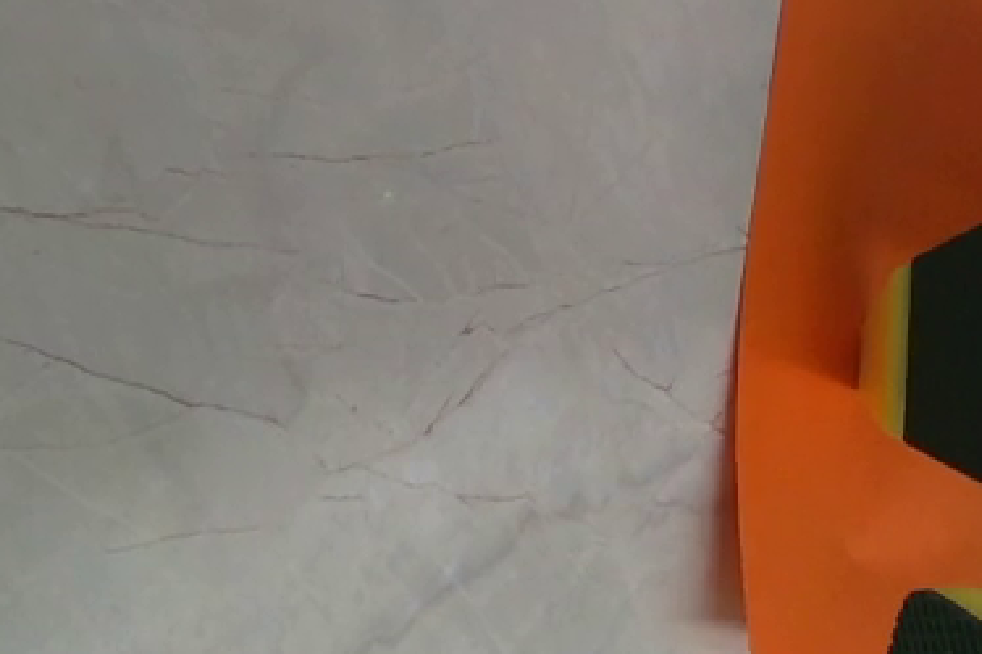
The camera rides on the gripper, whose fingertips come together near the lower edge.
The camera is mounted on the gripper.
claw alignment to the orange paper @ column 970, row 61	5.9 in to the right, 0.1 in up
fingertips to the orange paper along approach axis	7.3 in
